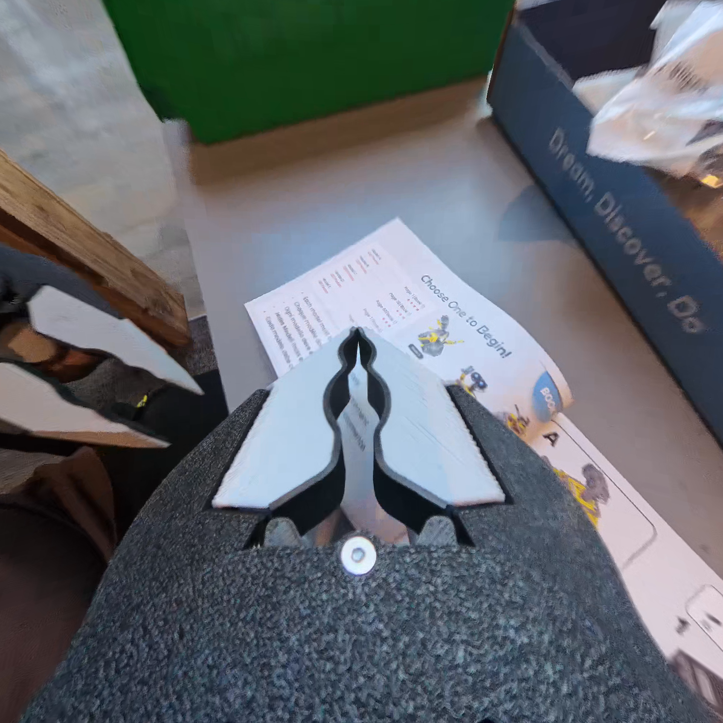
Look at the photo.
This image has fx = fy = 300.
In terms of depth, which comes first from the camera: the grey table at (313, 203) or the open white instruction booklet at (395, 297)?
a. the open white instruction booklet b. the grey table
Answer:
a
